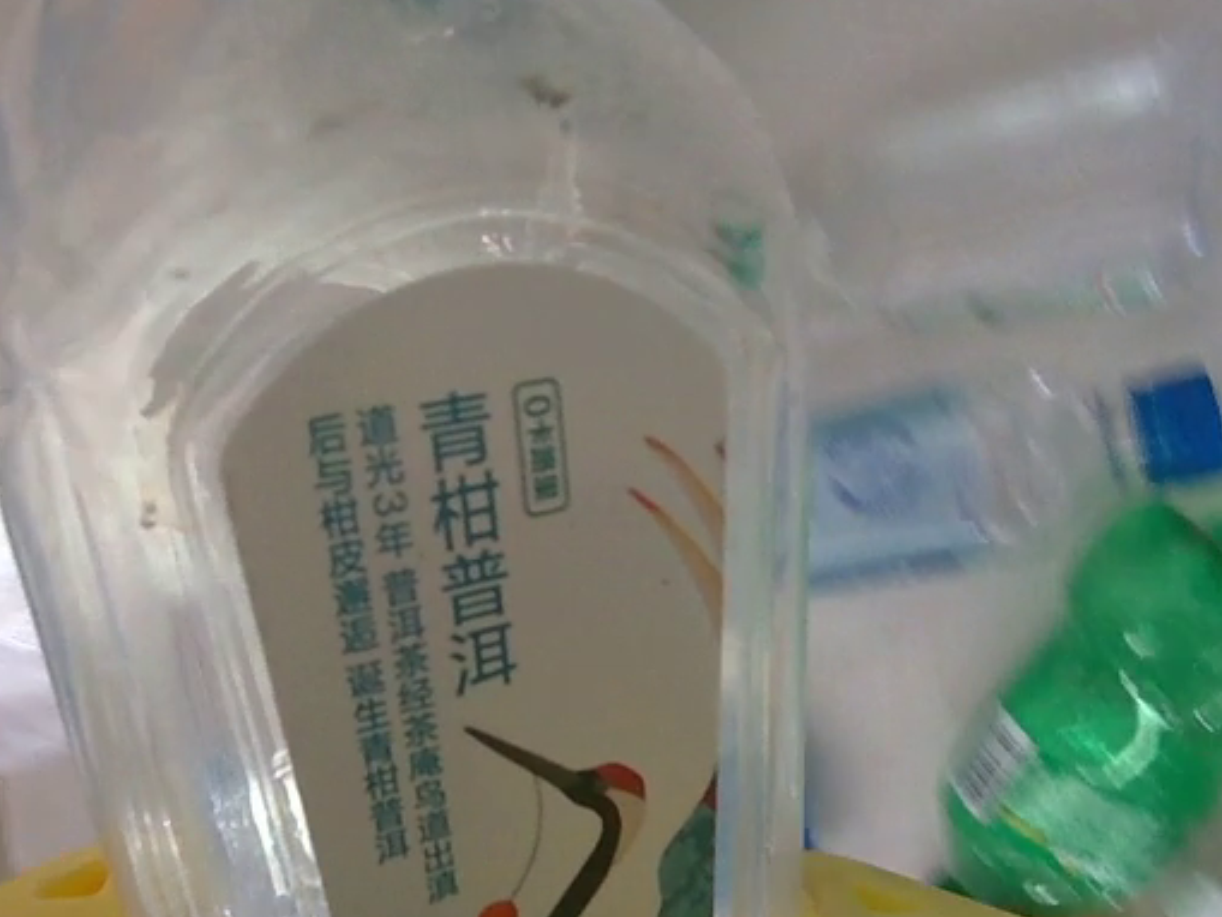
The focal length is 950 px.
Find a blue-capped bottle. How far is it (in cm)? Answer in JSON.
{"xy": [944, 474], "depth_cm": 27.3}
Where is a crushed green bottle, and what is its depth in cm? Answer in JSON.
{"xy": [1110, 745], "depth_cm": 24.8}
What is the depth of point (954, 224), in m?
0.29
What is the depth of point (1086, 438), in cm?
26.3
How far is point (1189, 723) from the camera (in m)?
0.24
